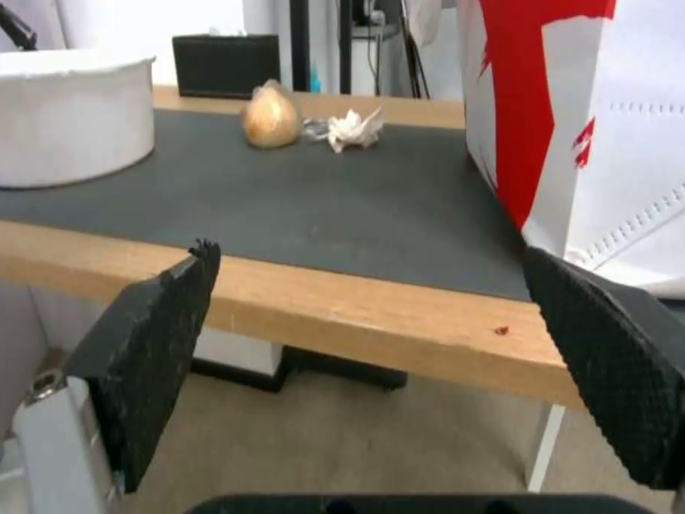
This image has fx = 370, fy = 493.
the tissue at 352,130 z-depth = 51.4 cm
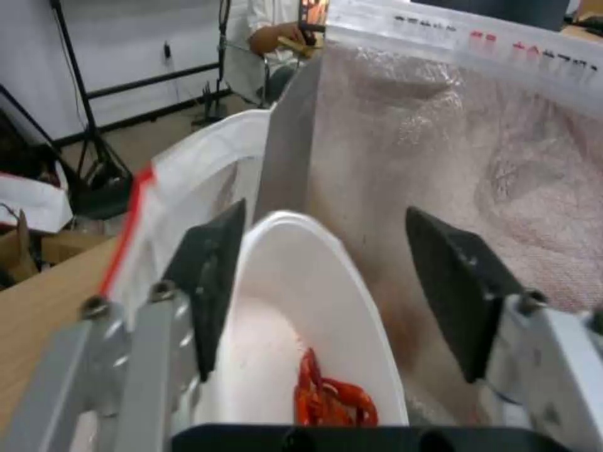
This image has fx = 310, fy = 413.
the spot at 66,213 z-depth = 154.9 cm
